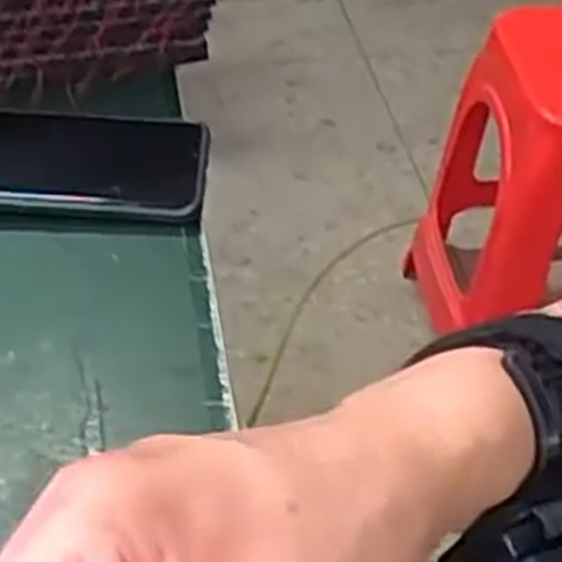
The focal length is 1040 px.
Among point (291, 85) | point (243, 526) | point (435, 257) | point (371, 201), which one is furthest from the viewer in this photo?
point (291, 85)

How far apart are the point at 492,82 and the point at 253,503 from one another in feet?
3.444

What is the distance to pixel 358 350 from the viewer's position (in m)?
1.418

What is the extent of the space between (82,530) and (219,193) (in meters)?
1.360

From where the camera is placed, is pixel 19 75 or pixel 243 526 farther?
pixel 19 75

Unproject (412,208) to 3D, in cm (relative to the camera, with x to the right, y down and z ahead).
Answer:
(20.6, -11.4, 164.6)

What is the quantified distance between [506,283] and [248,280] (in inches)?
14.34

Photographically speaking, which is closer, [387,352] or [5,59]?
[5,59]

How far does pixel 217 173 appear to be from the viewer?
1598 millimetres

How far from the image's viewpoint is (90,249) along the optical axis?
0.471 metres

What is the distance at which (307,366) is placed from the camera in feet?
4.384

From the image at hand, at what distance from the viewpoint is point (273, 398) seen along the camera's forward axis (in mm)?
1306

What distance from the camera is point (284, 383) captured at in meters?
1.315

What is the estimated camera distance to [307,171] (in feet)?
5.526

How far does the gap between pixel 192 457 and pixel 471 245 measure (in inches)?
55.96

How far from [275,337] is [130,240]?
96.6cm

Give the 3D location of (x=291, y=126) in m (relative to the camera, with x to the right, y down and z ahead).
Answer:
(0.017, -0.259, 1.756)

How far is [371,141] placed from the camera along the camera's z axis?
175.1cm

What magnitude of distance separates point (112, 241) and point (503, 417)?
25.4 centimetres

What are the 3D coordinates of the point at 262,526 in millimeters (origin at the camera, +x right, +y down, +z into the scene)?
(-4, 51, 219)

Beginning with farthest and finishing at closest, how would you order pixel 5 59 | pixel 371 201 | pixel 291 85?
1. pixel 291 85
2. pixel 371 201
3. pixel 5 59

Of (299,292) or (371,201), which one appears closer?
(299,292)

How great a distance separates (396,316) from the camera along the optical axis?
1.447m
